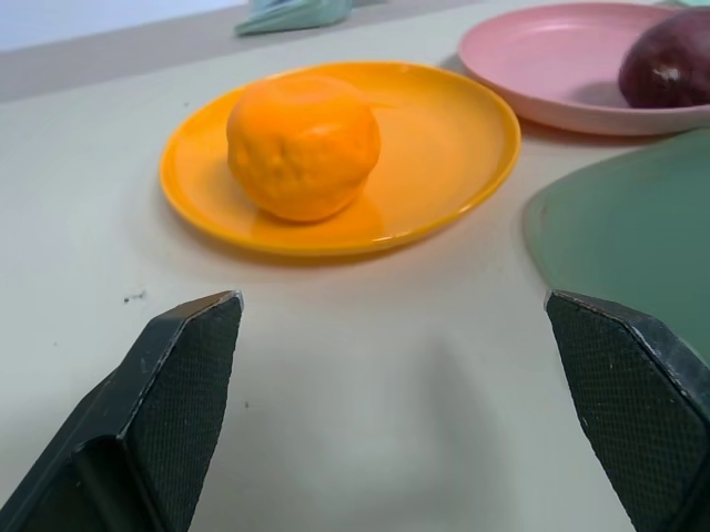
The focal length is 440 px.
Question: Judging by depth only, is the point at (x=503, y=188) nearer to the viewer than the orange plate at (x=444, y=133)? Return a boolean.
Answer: true

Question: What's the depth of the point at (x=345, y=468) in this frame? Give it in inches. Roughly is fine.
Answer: approx. 5in

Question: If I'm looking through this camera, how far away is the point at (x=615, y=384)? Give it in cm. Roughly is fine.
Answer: approx. 7cm

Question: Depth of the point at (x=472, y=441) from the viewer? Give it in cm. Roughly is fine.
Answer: approx. 13cm

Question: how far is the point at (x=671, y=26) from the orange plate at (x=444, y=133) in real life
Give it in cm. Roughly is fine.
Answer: approx. 13cm

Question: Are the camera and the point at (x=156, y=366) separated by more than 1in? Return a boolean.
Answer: true

